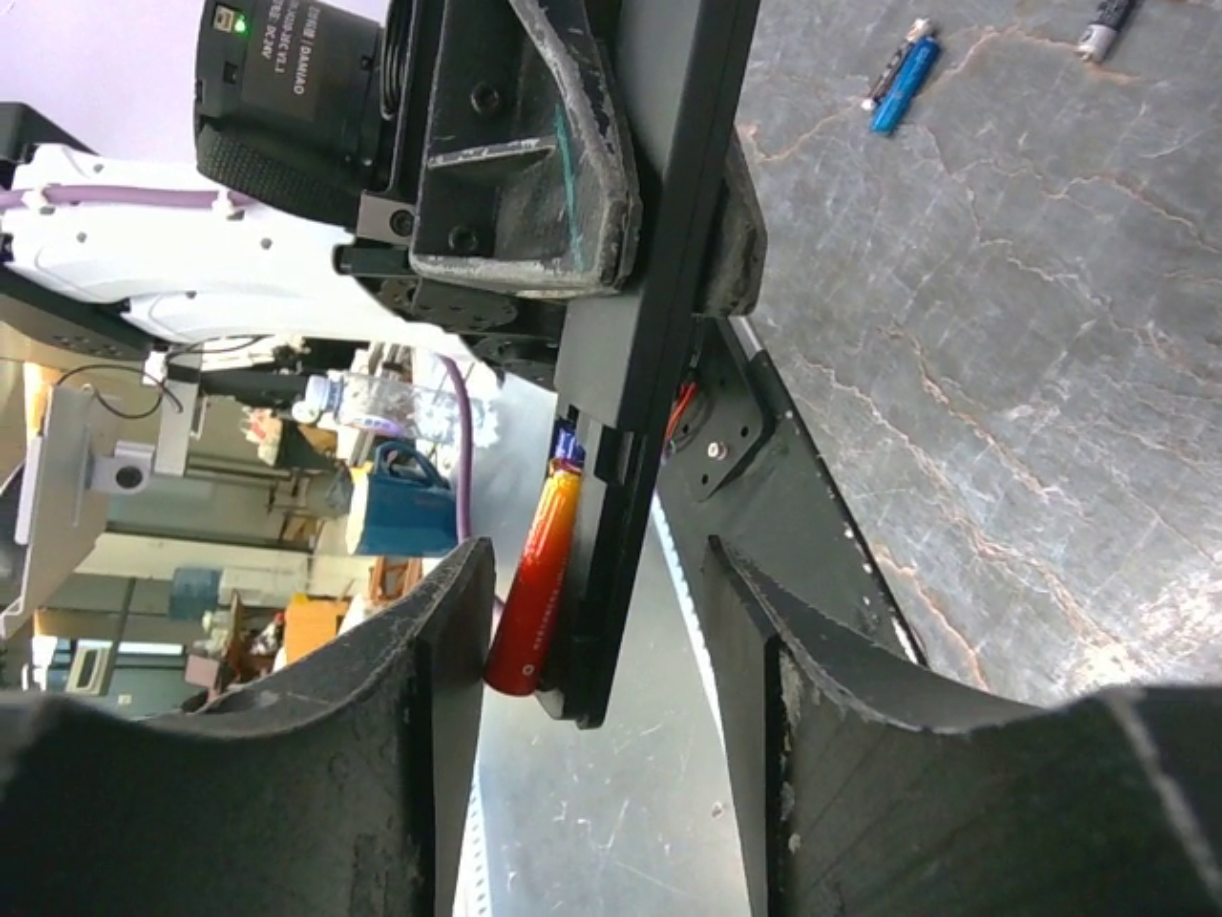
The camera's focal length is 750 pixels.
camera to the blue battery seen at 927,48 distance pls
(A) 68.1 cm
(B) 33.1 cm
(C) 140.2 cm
B
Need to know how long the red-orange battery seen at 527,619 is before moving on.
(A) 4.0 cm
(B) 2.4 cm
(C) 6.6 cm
A
